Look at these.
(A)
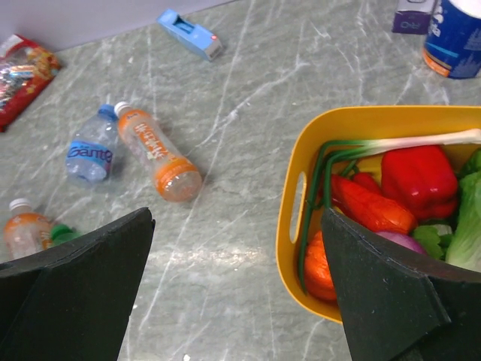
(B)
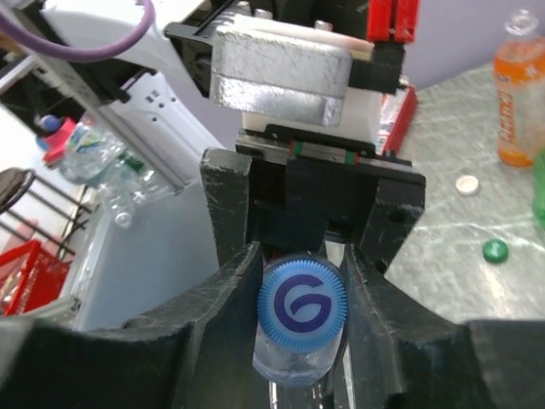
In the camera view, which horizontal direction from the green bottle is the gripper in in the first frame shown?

right

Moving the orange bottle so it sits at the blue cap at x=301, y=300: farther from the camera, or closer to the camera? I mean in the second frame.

closer

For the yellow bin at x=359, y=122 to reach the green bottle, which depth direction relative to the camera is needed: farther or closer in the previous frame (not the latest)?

farther

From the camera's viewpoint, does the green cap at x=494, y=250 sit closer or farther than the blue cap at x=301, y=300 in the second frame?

farther

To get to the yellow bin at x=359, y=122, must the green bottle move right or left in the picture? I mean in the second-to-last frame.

right

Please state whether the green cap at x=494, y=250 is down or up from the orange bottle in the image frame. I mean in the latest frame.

down

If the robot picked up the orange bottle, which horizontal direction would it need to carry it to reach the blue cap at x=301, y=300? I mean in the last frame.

left

